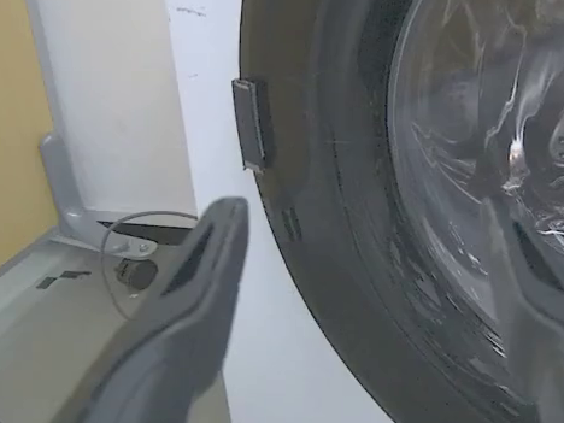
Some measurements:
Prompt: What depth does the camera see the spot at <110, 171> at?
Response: Maybe 114.6 cm.

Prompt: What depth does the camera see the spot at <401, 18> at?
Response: Maybe 35.1 cm.

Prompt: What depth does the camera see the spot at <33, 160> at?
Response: Maybe 106.8 cm.

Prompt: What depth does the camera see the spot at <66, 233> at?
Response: Maybe 115.0 cm.

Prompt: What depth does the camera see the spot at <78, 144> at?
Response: Maybe 113.4 cm.

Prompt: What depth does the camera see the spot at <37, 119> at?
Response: Maybe 106.4 cm.

